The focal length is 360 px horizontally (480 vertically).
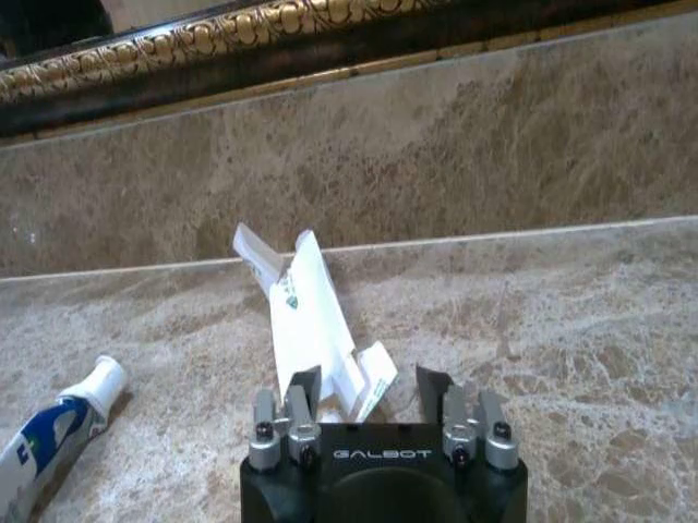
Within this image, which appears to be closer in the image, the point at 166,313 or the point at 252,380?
the point at 252,380

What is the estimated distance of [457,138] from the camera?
310mm

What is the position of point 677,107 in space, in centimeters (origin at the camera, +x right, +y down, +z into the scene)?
(25.6, -9.5, 27.5)

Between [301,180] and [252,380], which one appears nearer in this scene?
[252,380]

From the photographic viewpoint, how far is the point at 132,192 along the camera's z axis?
0.383 meters

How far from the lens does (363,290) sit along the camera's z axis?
1.033 ft

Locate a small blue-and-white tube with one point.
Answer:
(46, 439)

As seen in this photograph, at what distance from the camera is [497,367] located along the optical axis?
0.231 metres

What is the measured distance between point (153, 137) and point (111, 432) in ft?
0.711

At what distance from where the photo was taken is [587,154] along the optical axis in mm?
297

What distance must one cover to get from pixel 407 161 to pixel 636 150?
189 millimetres

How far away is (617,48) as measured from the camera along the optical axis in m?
0.266

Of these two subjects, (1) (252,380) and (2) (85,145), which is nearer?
(1) (252,380)

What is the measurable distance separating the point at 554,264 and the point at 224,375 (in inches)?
10.89

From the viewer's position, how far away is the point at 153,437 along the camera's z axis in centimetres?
24.1

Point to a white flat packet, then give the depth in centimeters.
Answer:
(308, 323), 26.7 centimeters

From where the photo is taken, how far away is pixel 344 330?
249 millimetres

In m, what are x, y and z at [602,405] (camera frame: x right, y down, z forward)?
(0.143, 0.058, 0.199)

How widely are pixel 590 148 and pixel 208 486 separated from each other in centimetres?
34.5
